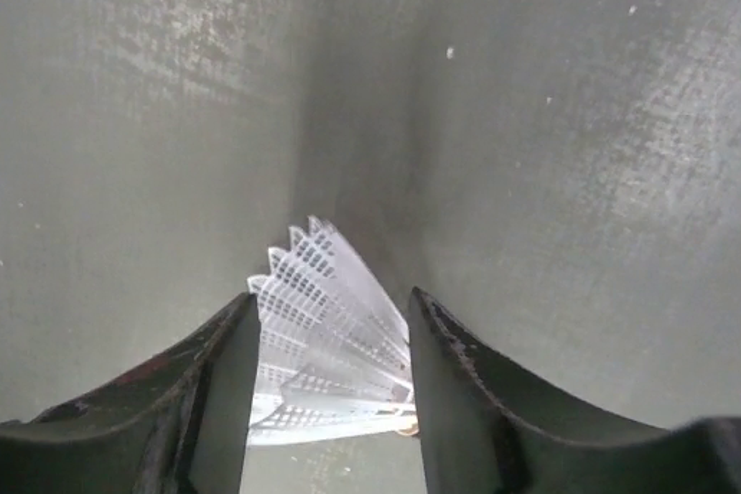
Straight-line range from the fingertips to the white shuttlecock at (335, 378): 3.6 centimeters.
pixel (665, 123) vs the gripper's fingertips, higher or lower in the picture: Higher.
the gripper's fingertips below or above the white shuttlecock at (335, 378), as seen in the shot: Above.
